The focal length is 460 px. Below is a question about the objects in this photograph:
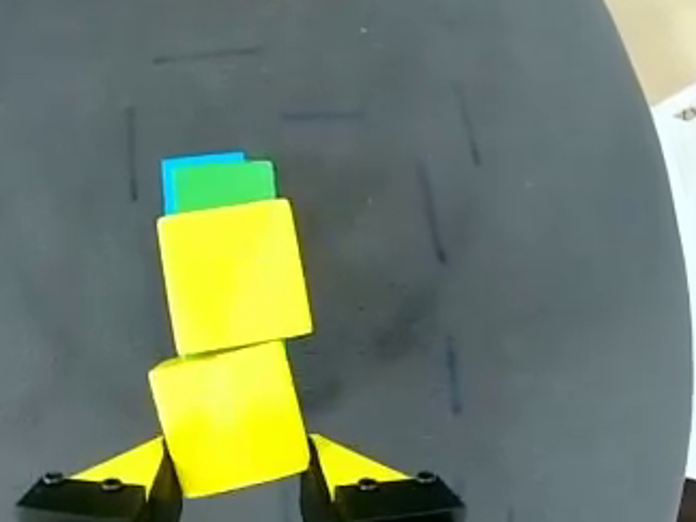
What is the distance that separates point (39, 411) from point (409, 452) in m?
0.16

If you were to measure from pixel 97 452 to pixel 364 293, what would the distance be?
0.13 meters

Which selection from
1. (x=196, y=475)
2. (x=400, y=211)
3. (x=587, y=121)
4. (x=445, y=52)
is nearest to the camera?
(x=196, y=475)

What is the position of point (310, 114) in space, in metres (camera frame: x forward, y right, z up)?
(0.200, -0.015, 0.067)

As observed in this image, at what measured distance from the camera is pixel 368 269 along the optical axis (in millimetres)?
197

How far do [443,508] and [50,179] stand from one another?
0.624 ft

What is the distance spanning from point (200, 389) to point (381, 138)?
6.02 inches

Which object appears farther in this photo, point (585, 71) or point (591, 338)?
point (585, 71)

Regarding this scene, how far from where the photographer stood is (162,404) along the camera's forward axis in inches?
3.40

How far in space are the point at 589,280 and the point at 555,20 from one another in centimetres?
17.5

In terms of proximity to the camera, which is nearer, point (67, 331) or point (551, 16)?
point (67, 331)

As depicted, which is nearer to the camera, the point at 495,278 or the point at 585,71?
the point at 495,278

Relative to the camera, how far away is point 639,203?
0.834ft

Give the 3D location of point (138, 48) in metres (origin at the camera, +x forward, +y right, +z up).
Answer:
(0.183, -0.095, 0.104)

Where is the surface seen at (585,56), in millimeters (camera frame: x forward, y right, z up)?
(261, 171, 138)

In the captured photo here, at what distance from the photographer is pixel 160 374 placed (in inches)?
3.42

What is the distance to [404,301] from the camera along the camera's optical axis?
20.0 centimetres

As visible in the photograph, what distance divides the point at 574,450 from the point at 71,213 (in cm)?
28.2

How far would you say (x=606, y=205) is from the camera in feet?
0.80

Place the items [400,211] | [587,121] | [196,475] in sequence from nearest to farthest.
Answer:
[196,475], [400,211], [587,121]

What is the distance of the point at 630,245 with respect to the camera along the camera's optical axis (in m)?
0.25

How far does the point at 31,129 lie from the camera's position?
0.537 feet

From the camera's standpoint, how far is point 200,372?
9.0 cm
